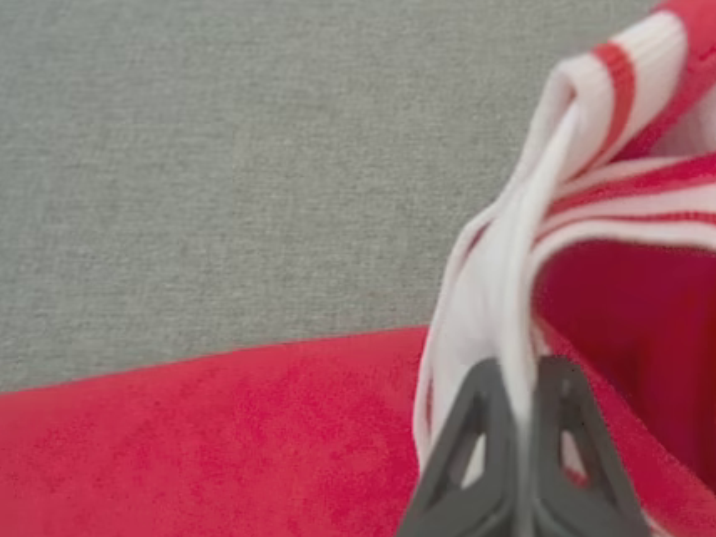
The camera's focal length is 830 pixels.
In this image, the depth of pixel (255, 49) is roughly 0.33 m.
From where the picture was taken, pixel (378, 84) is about 0.31 m away.
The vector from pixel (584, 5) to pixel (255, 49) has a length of 0.13 m.
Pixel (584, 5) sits 0.32 m from the camera.
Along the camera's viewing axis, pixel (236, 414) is 0.25 m out.
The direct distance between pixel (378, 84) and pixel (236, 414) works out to 0.13 m.
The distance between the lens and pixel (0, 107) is 0.34 m.
